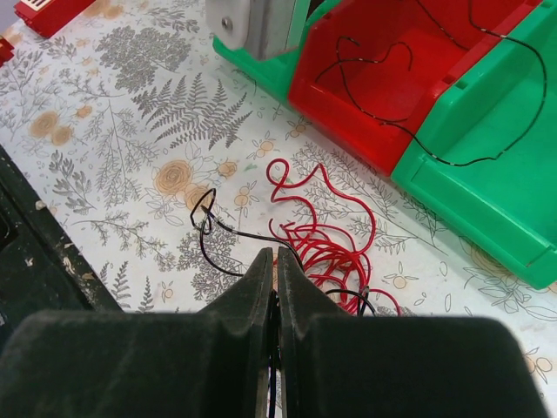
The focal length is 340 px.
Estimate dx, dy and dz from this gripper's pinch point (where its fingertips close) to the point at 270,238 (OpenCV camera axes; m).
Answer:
(-0.006, 0.002, 0.139)

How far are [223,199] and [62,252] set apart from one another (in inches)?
6.95

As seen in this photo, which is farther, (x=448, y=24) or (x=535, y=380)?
(x=448, y=24)

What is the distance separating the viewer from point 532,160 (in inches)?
10.53

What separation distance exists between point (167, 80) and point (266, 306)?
1.268 ft

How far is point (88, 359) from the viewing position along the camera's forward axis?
0.032 m

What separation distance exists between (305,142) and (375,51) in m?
0.118

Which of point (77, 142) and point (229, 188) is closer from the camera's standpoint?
point (229, 188)

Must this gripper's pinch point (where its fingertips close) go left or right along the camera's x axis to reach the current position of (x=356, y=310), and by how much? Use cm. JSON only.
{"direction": "right", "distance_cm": 5.8}

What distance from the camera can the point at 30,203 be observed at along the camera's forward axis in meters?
0.378

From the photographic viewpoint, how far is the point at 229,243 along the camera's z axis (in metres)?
0.297

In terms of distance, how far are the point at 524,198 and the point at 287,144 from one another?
199 mm

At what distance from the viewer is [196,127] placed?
0.361 m

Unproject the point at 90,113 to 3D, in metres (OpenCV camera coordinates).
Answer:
(-0.228, -0.120, 0.409)

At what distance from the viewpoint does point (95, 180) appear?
1.186 feet

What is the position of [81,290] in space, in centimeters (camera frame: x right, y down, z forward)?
(-18.6, 7.3, 31.9)

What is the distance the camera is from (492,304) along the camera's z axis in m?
0.234

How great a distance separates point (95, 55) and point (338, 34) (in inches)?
13.78

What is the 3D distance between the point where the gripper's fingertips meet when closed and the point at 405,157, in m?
0.145

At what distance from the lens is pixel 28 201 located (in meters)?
0.380

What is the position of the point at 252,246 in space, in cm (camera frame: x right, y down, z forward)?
(-2.2, 2.8, 29.1)

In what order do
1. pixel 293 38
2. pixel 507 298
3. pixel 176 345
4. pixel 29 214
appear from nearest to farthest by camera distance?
pixel 176 345 < pixel 293 38 < pixel 507 298 < pixel 29 214

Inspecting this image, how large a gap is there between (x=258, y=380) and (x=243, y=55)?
0.331 meters

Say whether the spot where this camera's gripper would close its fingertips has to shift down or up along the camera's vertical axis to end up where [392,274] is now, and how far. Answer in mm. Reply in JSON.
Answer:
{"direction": "down", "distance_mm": 27}

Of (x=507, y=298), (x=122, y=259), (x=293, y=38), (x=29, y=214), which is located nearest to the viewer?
(x=293, y=38)

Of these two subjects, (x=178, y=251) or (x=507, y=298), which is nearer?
(x=507, y=298)

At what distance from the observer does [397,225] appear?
0.271 meters
